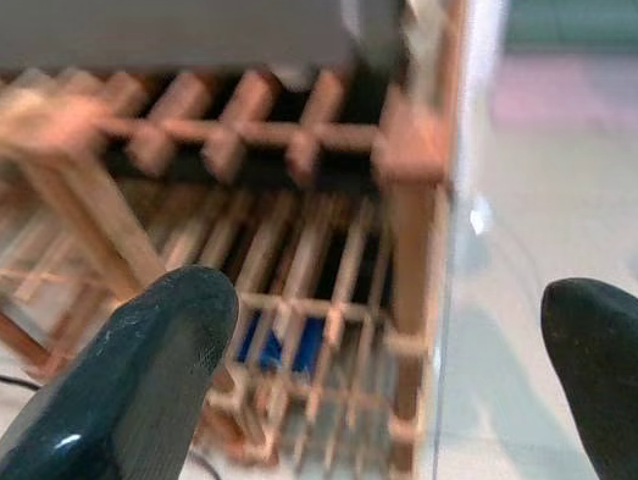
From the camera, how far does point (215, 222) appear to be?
0.524 m

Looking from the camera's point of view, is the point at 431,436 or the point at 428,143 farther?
the point at 431,436

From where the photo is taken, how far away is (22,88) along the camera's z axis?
0.346 meters

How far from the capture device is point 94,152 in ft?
1.062

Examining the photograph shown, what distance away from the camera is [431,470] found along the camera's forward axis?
0.722 meters

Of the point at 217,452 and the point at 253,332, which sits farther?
the point at 217,452

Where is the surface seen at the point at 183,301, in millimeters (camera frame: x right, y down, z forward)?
(-22, 10, 80)

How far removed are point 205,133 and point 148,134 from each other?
36 millimetres

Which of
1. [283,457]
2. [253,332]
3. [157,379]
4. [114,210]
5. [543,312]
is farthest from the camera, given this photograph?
[283,457]

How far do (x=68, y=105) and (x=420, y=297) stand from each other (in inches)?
10.52

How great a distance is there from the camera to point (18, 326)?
59.3cm

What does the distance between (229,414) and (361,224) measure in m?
0.311

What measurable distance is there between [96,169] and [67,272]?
0.221 metres

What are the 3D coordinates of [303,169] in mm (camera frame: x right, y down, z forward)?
(-8, -39, 274)

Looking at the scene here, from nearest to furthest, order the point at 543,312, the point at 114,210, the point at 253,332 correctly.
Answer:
the point at 543,312 → the point at 114,210 → the point at 253,332

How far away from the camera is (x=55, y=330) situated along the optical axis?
0.617m

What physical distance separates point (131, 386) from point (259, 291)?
435mm

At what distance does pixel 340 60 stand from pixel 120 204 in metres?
0.183

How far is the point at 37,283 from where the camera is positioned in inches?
20.73

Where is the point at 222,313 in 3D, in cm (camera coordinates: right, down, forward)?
(-1.8, 1.4, 9.5)

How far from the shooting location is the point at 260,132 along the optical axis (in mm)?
290

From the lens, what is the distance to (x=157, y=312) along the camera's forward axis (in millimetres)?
75

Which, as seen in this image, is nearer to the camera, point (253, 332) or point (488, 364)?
point (253, 332)
